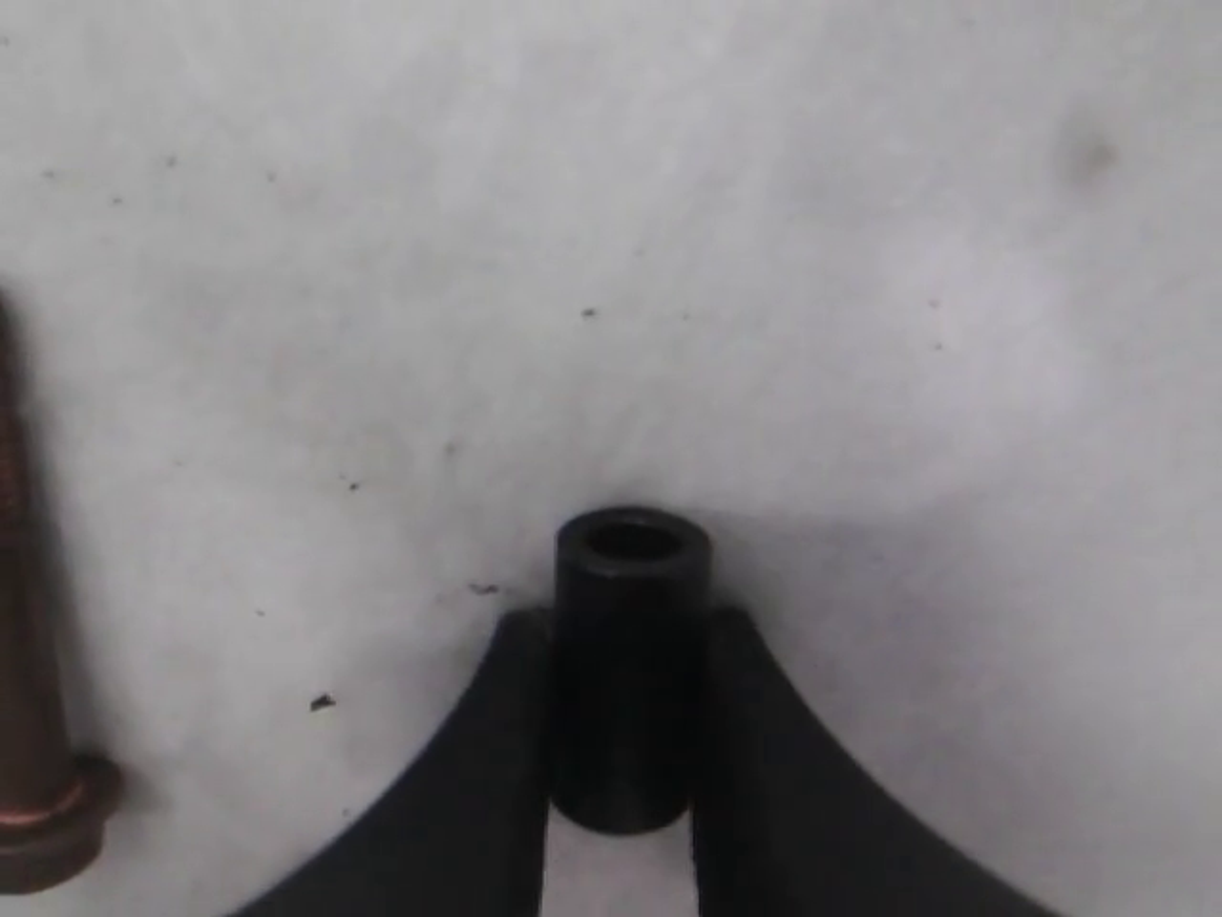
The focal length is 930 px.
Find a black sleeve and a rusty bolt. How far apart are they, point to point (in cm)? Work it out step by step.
Black sleeve: pixel (632, 669), depth ≈ 10.1 cm
Rusty bolt: pixel (29, 763), depth ≈ 11.5 cm
Difference across the image ≈ 7.5 cm
Depth difference = 11.5 - 10.1 = 1.4 cm
Straight-line distance = √(difference across the image² + depth difference²) = √(7.5² + 1.4²) = 7.6 cm
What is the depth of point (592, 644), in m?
0.101
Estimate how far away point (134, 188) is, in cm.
10.3
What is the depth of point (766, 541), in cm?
11.4
